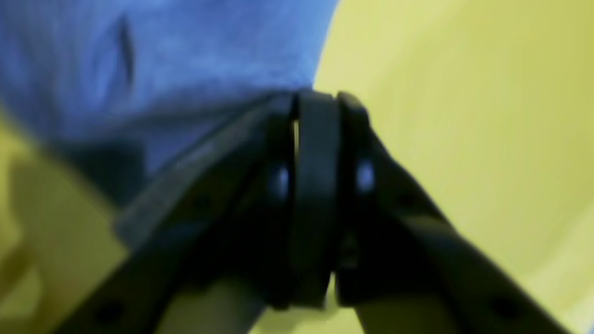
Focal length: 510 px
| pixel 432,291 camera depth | 72 millimeters |
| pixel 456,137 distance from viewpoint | 254 millimeters |
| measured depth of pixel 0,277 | 196 millimeters |
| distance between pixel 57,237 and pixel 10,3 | 88 millimeters |
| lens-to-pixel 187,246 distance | 77 millimeters |
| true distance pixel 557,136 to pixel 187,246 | 255 millimeters |
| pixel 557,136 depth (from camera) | 275 millimeters |
